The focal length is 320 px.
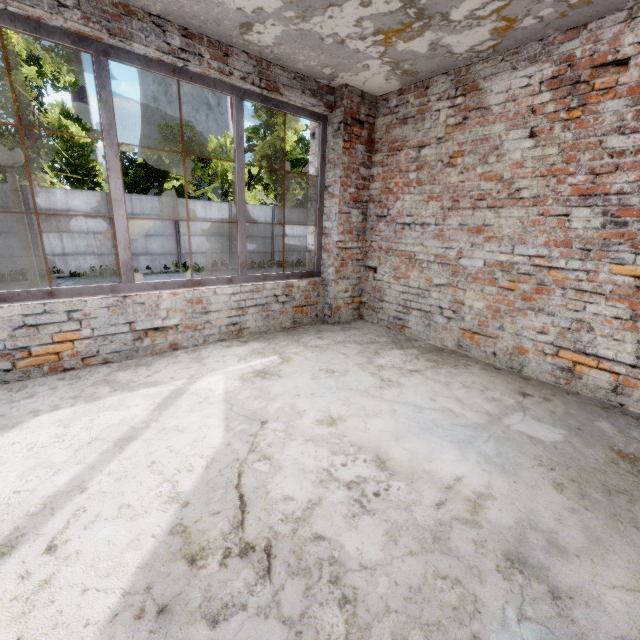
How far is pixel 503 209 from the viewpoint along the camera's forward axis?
3.40 m

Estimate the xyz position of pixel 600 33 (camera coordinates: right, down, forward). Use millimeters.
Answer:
(2325, -2375, 2652)

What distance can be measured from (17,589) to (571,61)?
5.04 m

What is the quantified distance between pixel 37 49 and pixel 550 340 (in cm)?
2097

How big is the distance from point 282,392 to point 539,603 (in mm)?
2071

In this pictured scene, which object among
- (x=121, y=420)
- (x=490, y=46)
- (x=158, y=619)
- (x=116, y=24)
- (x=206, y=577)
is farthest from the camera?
(x=490, y=46)

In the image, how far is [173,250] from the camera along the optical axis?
17078mm

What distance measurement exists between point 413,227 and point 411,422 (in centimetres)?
273

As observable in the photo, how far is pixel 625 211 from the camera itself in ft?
8.84

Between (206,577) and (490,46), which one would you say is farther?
(490,46)

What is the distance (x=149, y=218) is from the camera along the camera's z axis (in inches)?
631

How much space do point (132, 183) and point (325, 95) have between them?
63.1 feet

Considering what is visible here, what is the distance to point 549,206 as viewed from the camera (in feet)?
10.1

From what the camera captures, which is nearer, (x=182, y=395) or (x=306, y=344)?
(x=182, y=395)

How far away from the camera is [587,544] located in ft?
5.21

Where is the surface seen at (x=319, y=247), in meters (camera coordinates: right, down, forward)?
(-0.01, -1.09, 4.81)

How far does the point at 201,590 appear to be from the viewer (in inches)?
51.8

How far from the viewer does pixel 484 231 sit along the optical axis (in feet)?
11.8

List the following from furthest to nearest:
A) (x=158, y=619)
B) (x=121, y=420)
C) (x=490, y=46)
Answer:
(x=490, y=46) → (x=121, y=420) → (x=158, y=619)

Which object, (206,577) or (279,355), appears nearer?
(206,577)

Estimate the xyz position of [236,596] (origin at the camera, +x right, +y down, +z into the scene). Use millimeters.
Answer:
(-339, 1124, 1301)

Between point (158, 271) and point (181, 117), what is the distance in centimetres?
7738

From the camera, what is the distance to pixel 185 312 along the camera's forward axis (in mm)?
3668
